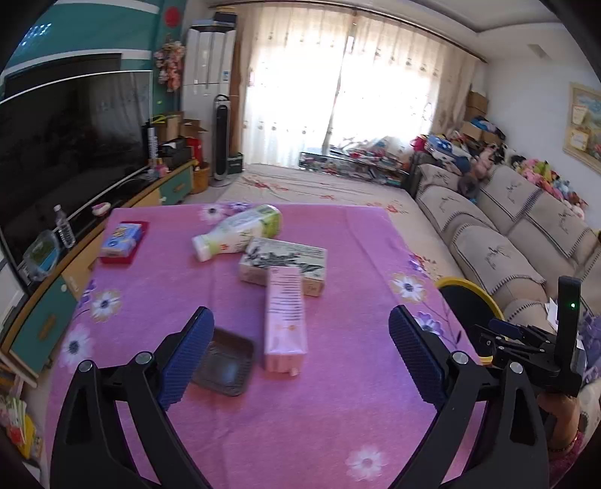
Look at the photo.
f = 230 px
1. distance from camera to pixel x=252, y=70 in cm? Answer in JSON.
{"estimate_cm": 211.6}
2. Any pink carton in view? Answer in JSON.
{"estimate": true}
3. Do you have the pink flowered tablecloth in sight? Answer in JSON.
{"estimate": true}
